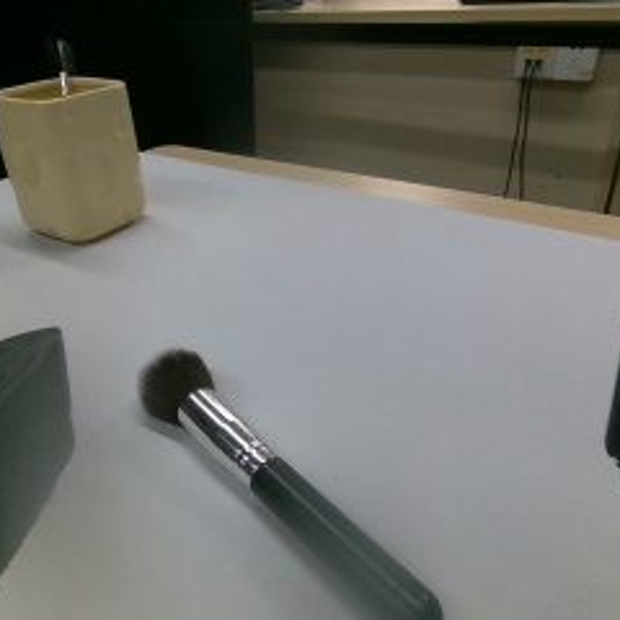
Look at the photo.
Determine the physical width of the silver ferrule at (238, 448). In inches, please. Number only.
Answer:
0.7
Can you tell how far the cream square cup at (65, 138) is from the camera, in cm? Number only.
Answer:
39.1
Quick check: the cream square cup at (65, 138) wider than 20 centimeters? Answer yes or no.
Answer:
no
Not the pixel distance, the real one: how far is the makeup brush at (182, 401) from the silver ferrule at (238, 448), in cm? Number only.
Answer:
3.8
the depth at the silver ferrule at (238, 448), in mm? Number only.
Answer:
218
